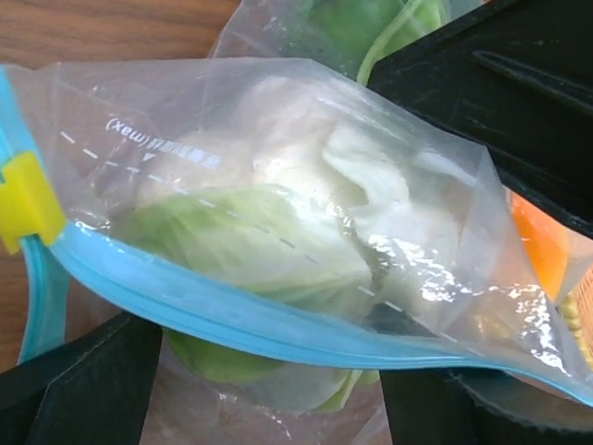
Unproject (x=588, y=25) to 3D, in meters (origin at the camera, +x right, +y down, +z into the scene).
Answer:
(0.064, -0.043, 0.105)

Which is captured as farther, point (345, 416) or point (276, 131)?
point (345, 416)

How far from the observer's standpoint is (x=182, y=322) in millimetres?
88

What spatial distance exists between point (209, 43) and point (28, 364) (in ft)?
0.48

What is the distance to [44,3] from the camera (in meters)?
0.17

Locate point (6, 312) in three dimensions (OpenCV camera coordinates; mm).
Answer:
(-96, 30, 154)

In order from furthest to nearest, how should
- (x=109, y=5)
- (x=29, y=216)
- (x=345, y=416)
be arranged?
1. (x=345, y=416)
2. (x=109, y=5)
3. (x=29, y=216)

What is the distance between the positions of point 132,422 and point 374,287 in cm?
7.3

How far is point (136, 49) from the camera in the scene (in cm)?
18.1

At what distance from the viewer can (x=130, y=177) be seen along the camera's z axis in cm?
10.2

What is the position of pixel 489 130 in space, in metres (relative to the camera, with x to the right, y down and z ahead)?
(0.050, -0.024, 0.124)

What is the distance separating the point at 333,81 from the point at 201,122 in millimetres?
35

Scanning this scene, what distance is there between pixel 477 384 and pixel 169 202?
7.0 centimetres

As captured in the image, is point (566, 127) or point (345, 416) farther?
point (345, 416)

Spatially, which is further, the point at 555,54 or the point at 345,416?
the point at 345,416

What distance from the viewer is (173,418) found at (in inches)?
7.11

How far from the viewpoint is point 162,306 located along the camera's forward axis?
3.47 inches

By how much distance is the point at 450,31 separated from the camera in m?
0.12

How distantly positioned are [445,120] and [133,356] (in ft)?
0.34

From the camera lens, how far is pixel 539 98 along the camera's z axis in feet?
0.37

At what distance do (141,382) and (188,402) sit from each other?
61 mm

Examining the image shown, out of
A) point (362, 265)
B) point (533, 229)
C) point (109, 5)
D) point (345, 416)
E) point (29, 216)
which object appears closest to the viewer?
point (29, 216)

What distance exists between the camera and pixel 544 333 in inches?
4.37
